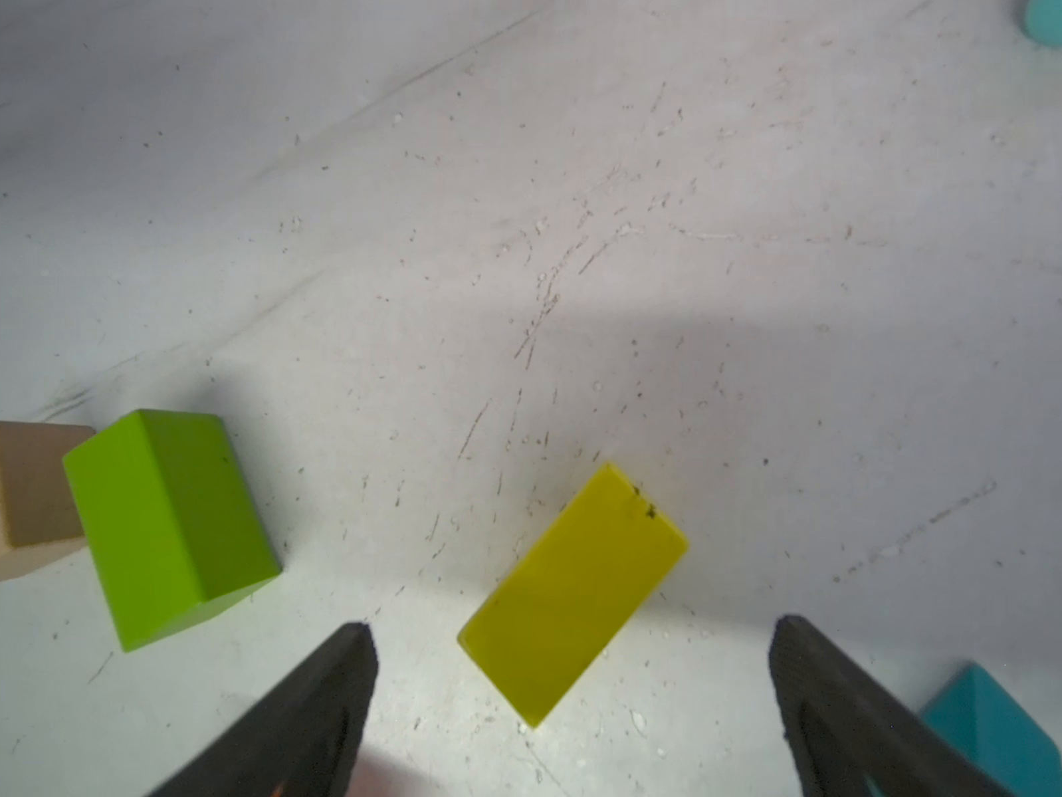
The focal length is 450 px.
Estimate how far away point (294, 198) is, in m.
0.174
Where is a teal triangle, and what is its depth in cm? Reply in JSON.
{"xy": [993, 731], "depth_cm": 11.5}
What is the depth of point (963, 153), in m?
0.147
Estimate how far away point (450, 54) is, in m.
0.174
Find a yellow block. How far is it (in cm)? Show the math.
Position in the image: (573, 593)
Opposite edges: (525, 554), (616, 633)
Size in the image = √((616 - 525)² + (633 - 554)²) = 121 px
True size ≈ 3.0 cm
Depth = focal length × true size / size in the image = 450 × 3.0 / 121 = 11.2 cm
